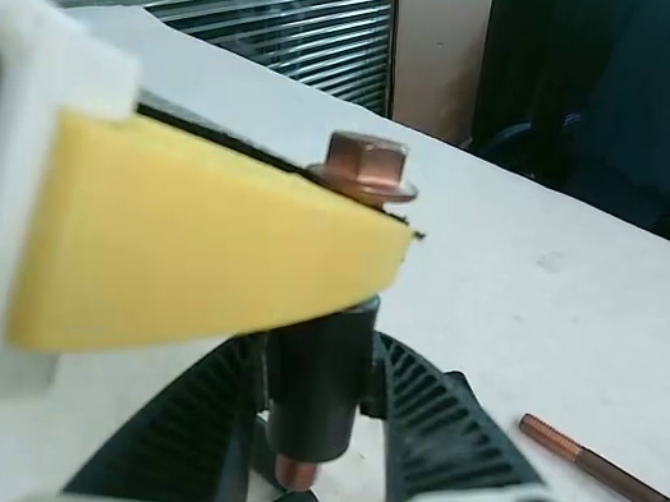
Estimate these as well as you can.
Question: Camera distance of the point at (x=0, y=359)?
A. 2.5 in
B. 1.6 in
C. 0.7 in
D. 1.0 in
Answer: A

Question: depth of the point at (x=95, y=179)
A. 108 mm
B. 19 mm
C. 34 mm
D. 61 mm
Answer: D

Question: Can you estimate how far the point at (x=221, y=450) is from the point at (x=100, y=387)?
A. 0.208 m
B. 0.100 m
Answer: A

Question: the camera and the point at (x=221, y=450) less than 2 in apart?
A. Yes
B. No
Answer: B

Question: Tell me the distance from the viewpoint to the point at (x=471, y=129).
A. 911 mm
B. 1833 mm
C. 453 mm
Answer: B

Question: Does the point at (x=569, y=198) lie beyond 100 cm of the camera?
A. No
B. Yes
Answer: A

